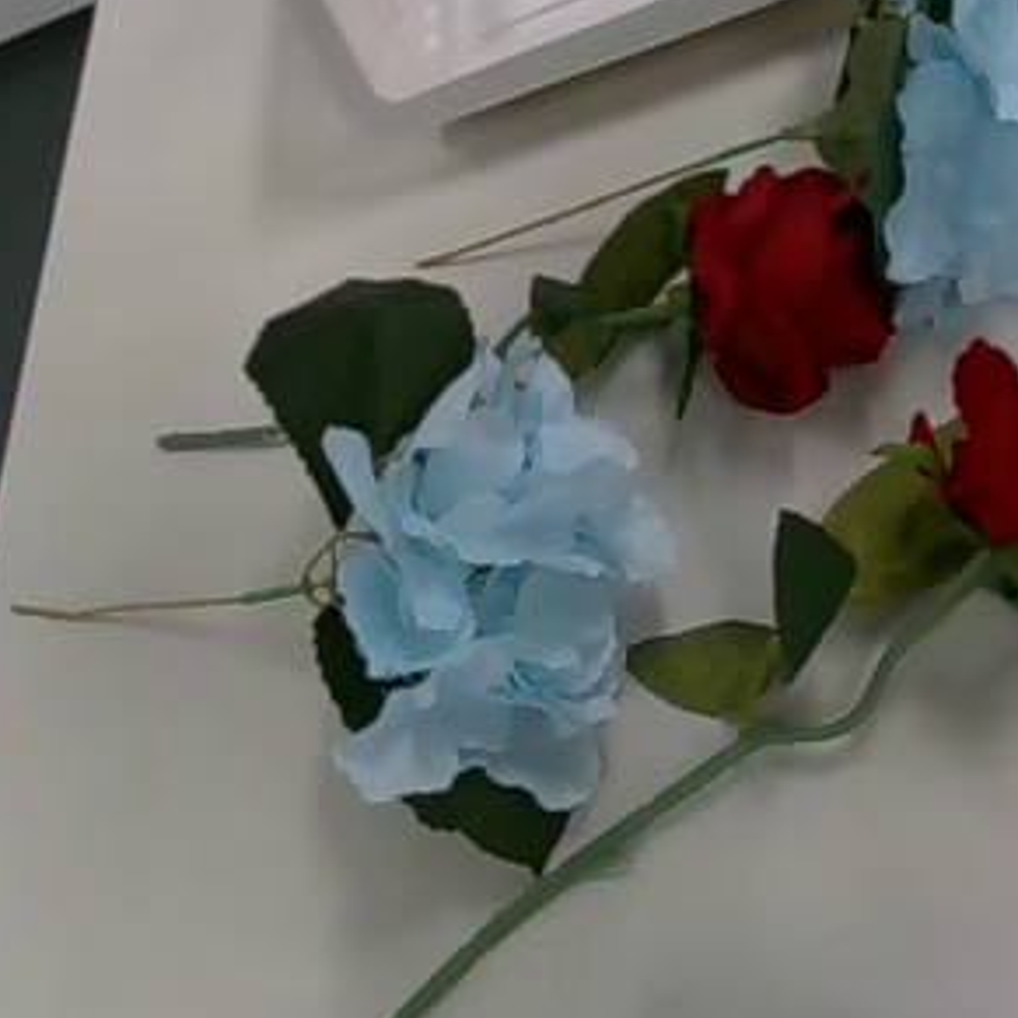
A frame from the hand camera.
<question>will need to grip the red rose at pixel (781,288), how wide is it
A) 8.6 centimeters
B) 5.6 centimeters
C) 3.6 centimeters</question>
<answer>B</answer>
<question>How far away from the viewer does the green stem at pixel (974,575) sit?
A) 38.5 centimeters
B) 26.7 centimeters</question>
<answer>A</answer>
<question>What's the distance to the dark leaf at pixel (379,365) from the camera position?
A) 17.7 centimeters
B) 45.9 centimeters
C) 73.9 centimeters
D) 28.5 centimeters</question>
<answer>B</answer>
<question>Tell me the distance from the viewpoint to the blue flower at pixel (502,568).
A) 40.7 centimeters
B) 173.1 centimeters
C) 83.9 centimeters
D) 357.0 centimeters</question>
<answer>A</answer>
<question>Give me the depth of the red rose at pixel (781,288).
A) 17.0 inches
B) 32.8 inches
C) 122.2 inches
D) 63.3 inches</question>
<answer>A</answer>
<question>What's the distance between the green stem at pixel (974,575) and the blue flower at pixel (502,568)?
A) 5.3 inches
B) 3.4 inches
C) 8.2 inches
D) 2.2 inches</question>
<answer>A</answer>
